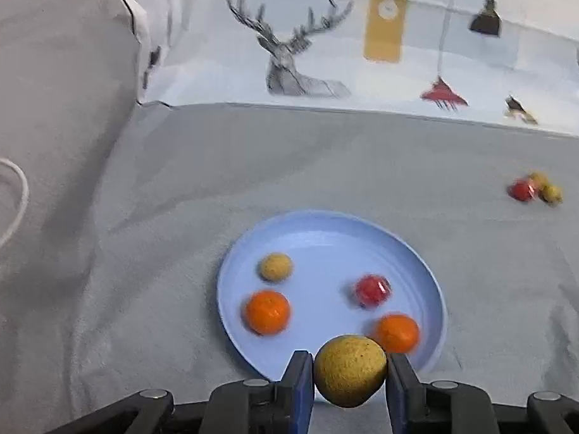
[request] Kindly provide the distance between the small orange at pixel x=269, y=310 and the blue plate at pixel x=332, y=247. Measure in centimeters.
[reply] 10.8
[request] closer one? the small orange at pixel x=269, y=310 / the yellow-green fruit at pixel x=350, y=367
[reply] yellow-green fruit
[request] For the small orange at pixel x=269, y=310, is its width over 2 centimetres?
[reply] yes
[request] What's the z-distance of the blue plate from the camera in centimeters?
[reply] 45.3
